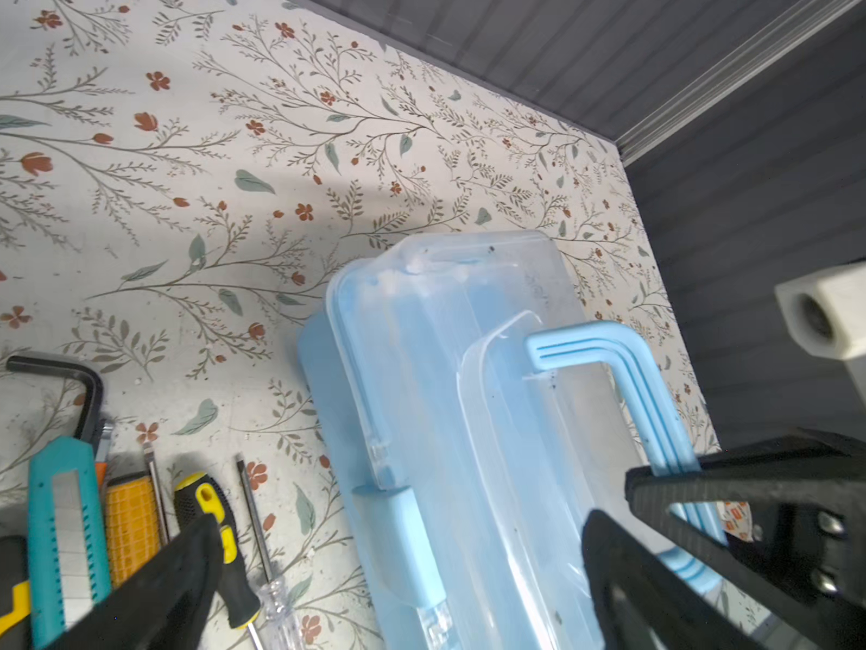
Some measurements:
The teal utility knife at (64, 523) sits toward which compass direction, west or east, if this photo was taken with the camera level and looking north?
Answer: West
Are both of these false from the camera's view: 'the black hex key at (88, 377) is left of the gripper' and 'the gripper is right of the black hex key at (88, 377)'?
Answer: No
